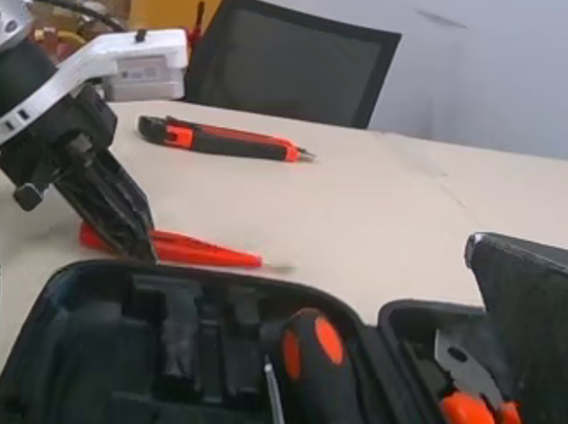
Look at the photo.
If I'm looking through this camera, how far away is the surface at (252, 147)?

About 58.7 cm from the camera.

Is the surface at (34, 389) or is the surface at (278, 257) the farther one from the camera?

The surface at (278, 257) is further away.

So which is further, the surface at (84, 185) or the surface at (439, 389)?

That would be the surface at (84, 185).

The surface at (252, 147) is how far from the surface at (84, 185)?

Looks like 26.7 cm.

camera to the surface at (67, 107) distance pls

It's roughly 31.9 cm from the lens.

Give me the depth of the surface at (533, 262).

The surface at (533, 262) sits about 9.0 cm away.

